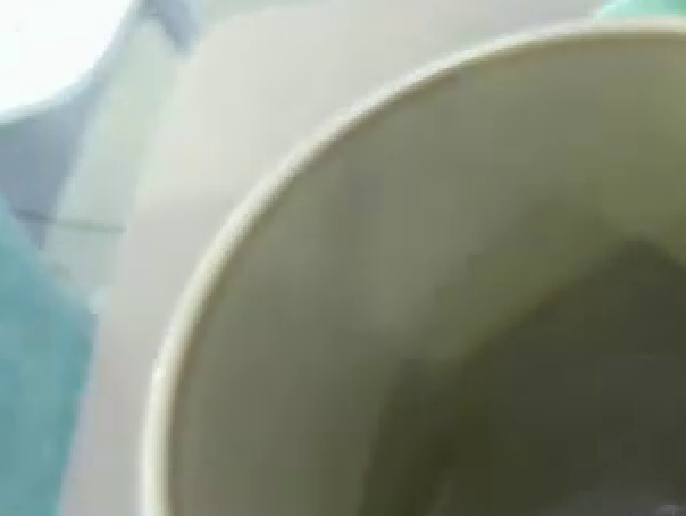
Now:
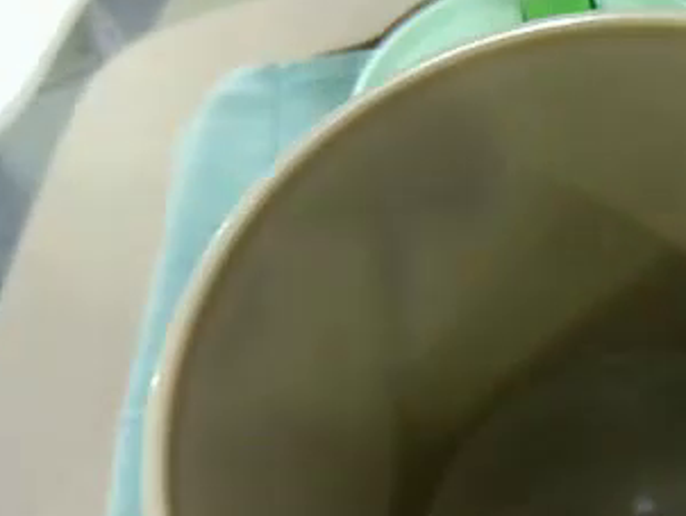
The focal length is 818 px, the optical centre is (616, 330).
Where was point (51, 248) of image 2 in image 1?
[166, 247]
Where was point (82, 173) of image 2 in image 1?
[193, 167]
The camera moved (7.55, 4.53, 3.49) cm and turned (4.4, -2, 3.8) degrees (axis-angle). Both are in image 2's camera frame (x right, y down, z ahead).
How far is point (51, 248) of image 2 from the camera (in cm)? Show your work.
Same point in image 1: (166, 247)
Lens distortion: too large to triangulate
Depth ~ 36.5 cm
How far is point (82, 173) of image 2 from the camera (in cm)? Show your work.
Same point in image 1: (193, 167)
Lens distortion: too large to triangulate
Depth ~ 39.4 cm
